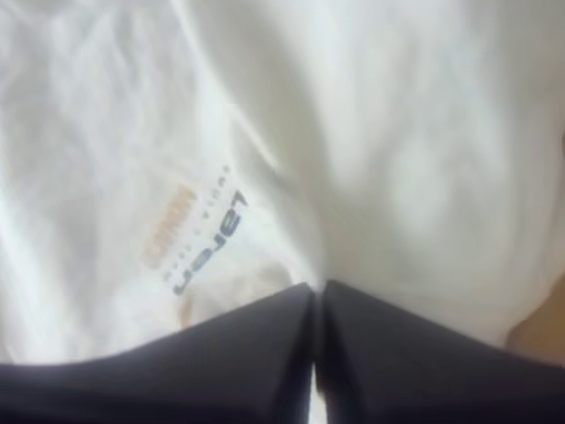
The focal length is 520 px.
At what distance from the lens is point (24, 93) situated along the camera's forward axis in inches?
8.35

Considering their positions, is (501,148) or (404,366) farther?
(501,148)

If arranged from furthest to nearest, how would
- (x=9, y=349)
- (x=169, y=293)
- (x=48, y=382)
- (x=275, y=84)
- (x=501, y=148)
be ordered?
(x=9, y=349) → (x=169, y=293) → (x=275, y=84) → (x=501, y=148) → (x=48, y=382)

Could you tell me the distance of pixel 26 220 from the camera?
0.705ft

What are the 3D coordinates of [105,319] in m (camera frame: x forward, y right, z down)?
(0.208, -0.075, 0.047)

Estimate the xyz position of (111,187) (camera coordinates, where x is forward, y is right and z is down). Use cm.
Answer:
(20.9, -7.2, -0.9)

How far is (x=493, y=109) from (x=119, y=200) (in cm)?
15.0

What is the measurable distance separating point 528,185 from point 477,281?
1.23 inches

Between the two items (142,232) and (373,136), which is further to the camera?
(142,232)

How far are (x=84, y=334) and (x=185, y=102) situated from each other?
0.108 meters

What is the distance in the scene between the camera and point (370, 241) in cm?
14.5

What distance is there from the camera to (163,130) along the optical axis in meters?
0.201

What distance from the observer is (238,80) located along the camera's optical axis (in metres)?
0.156

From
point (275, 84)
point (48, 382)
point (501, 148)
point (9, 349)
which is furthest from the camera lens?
point (9, 349)

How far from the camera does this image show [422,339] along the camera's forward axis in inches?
2.56

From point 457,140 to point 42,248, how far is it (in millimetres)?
178

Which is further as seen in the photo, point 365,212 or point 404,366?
point 365,212

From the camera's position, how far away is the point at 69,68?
0.208 m

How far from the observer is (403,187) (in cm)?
14.1

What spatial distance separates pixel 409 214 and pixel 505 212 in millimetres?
28

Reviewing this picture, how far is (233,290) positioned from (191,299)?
0.018m

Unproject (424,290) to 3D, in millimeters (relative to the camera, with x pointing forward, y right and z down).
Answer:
(143, 40, 23)

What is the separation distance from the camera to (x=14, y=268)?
222mm
